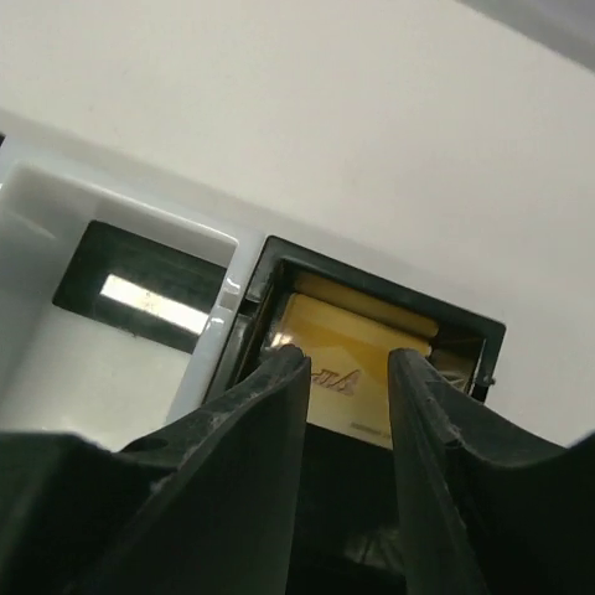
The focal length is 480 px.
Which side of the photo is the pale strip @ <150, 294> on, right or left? Left.
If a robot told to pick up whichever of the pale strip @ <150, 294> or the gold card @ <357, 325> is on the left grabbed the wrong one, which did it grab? The gold card.
